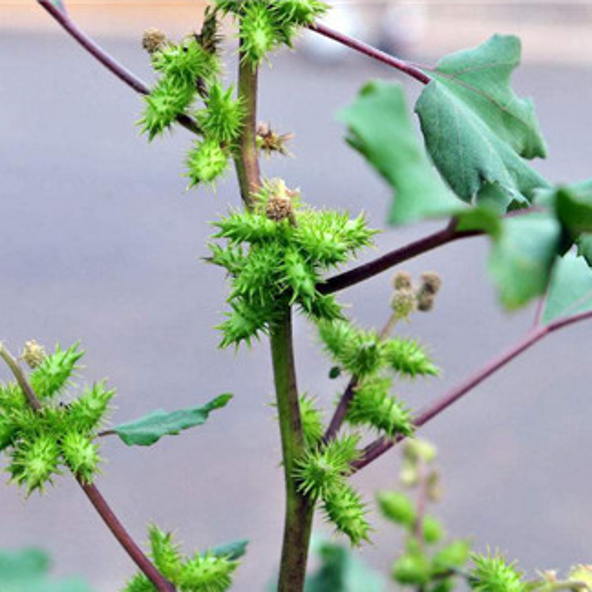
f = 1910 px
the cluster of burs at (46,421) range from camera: 0.61 m
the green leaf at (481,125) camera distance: 0.61 m
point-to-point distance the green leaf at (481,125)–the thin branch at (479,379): 0.09 m
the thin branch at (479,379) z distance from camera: 0.65 m
